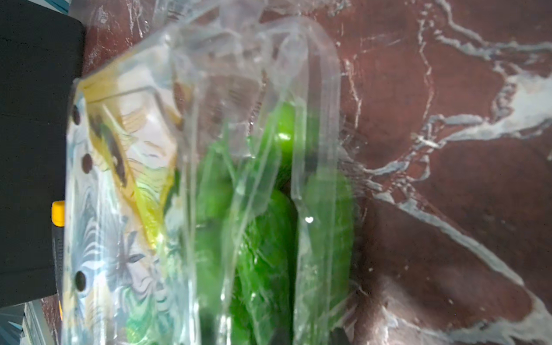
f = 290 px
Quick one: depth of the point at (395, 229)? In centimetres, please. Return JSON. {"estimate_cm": 11.1}
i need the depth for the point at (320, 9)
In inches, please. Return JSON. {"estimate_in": 5.5}
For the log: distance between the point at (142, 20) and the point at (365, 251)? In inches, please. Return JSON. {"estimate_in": 10.5}
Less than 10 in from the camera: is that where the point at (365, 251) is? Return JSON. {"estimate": true}
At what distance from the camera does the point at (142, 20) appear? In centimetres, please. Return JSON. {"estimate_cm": 27.3}
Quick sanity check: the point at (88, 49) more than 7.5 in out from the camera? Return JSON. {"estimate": true}
